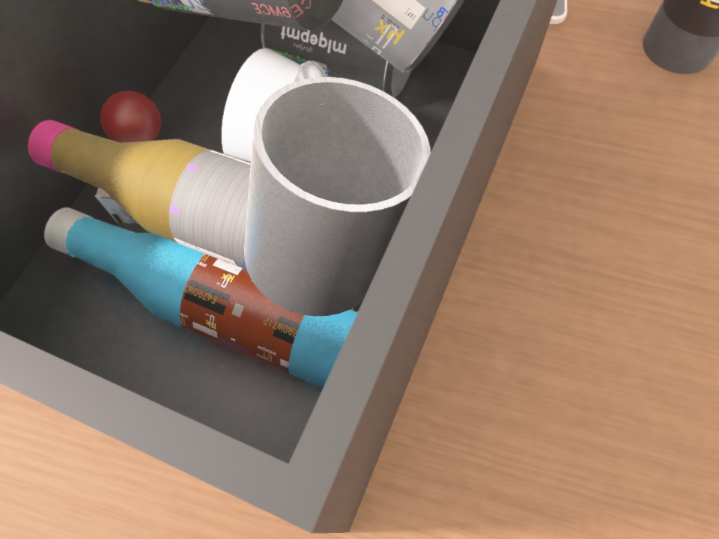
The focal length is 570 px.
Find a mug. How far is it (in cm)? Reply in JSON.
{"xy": [333, 164], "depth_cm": 27.4}
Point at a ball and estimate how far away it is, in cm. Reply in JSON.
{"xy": [130, 117], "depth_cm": 39.0}
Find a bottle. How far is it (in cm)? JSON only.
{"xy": [204, 296], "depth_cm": 34.4}
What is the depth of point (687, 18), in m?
0.441
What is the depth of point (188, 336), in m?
0.394
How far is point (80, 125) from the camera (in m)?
0.420
